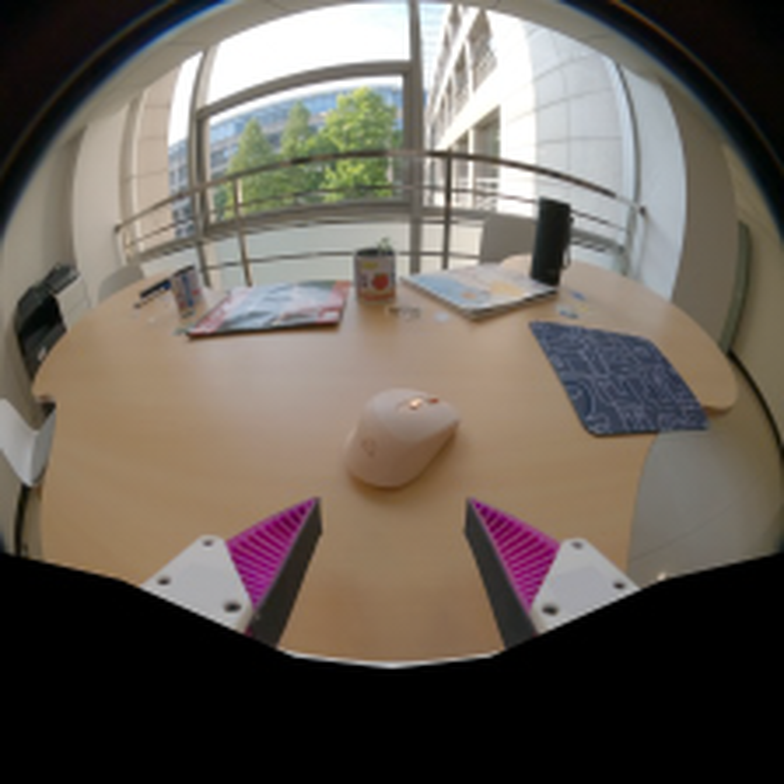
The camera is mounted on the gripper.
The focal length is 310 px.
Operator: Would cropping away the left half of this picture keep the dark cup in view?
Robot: yes
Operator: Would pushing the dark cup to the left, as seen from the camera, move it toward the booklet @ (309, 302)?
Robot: yes
